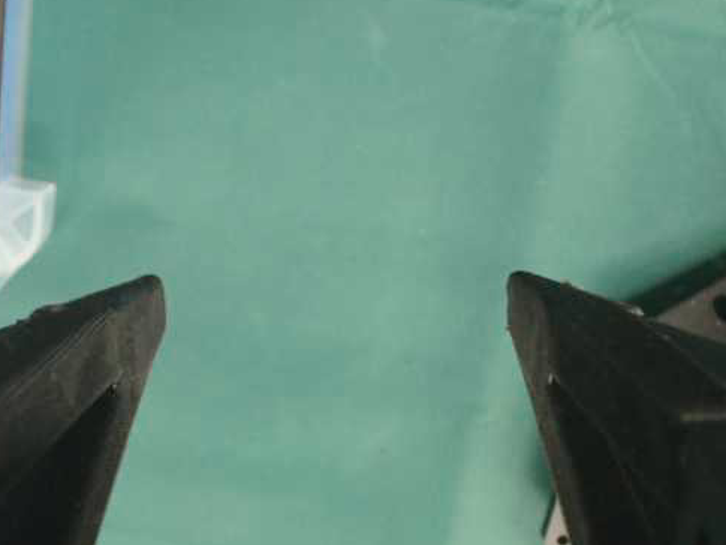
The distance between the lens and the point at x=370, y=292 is 367mm.
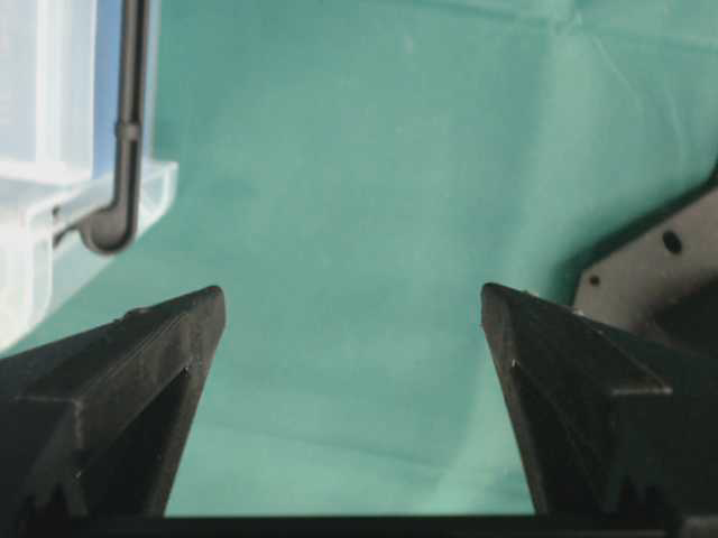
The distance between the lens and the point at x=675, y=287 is 342mm.
